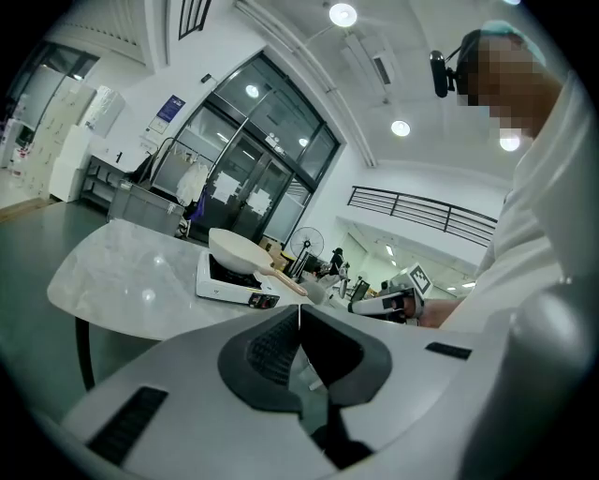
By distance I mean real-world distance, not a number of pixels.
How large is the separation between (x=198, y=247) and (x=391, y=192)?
15.514ft

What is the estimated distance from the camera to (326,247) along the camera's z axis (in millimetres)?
4714

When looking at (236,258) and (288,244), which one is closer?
(236,258)

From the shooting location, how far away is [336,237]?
4940 millimetres

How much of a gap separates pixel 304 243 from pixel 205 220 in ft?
7.240

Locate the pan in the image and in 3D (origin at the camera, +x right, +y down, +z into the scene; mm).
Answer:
[240,250], at (-290, 63, 675)

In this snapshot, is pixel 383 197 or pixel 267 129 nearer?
pixel 267 129

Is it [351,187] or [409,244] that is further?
[351,187]

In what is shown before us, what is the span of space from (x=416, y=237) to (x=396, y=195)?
1.412m

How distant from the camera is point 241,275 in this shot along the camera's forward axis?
564mm

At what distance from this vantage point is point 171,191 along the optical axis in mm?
2017

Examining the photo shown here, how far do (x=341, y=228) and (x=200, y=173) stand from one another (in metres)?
4.421

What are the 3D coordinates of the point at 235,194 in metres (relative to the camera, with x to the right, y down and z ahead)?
(-1.338, -0.931, 2.799)

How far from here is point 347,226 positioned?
515.2 cm

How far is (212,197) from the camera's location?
2534 millimetres

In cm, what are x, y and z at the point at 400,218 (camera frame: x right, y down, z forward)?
(279.7, -53.1, 338.3)

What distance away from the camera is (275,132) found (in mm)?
2899

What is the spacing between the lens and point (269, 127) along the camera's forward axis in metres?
2.761
